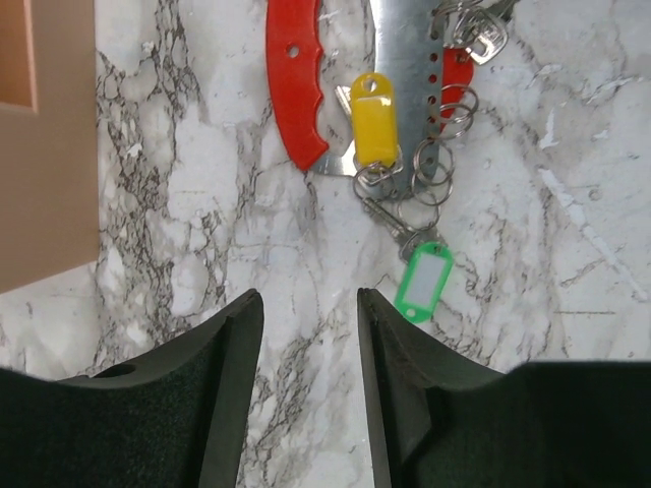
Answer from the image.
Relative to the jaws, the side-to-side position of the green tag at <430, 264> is 2.5 inches right.
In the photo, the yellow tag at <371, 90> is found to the right of the gripper.
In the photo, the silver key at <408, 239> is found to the right of the gripper.
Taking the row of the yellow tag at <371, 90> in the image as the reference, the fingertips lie below it.
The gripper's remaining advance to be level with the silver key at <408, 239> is 2.5 inches.
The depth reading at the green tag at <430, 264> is 8.6 inches.
